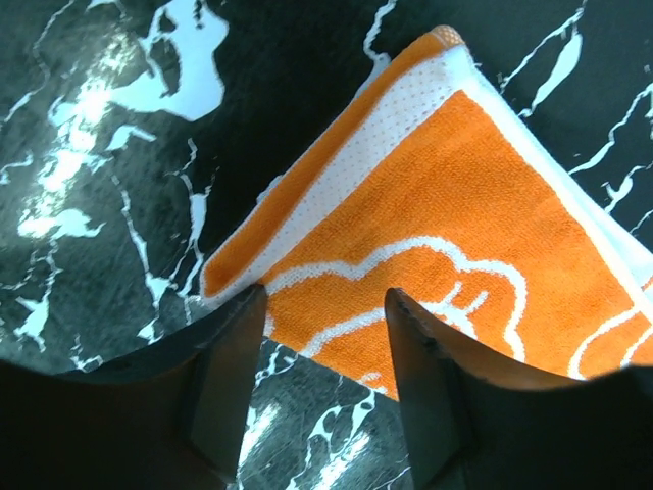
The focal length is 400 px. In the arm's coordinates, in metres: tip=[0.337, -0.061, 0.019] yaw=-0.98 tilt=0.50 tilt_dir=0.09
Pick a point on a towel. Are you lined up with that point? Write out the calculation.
Towel: pixel (427, 193)
Spot straight below the gripper: (321, 296)
Gap right in the picture ≈ 0.038 m
Gap up in the picture ≈ 0.038 m
Picture right, in the arm's axes = (cos(yaw), sin(yaw)) = (cos(-0.98), sin(-0.98)) = (0.557, -0.830)
Picture up, in the arm's axes = (-sin(yaw), cos(yaw)) = (0.830, 0.557)
Move = gap right * picture right + gap up * picture up = 0.038 * (0.557, -0.830) + 0.038 * (0.830, 0.557) = (0.053, -0.010) m
Goal = tip + move = (0.337, -0.061) + (0.053, -0.010) = (0.390, -0.071) m
Length of the move = sqrt(0.053^2 + (-0.010)^2) = 0.054 m
Lined up (within 0.02 m)? 0.054 >= 0.02, so no
